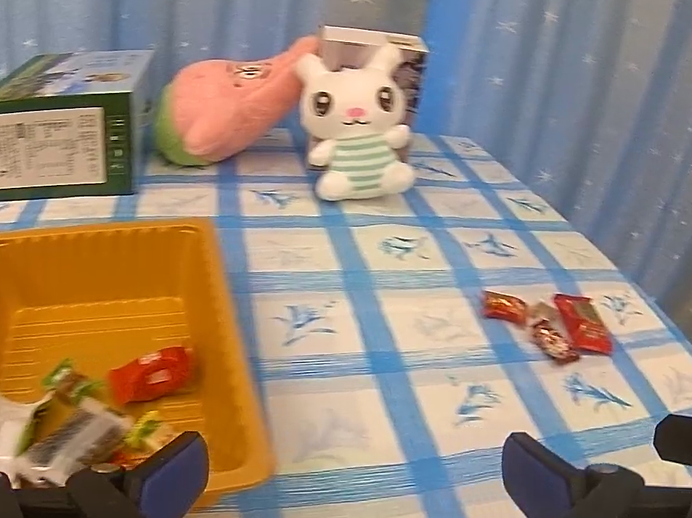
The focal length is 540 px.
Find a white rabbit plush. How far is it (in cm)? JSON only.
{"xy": [356, 109], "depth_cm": 59.6}
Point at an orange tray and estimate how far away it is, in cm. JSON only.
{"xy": [102, 297], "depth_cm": 44.3}
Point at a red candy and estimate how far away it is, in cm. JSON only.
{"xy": [586, 329], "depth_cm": 48.4}
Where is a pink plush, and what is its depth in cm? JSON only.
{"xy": [223, 103], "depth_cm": 62.5}
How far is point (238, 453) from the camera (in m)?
0.299
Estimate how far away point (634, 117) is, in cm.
84.6
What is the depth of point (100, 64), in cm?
63.4
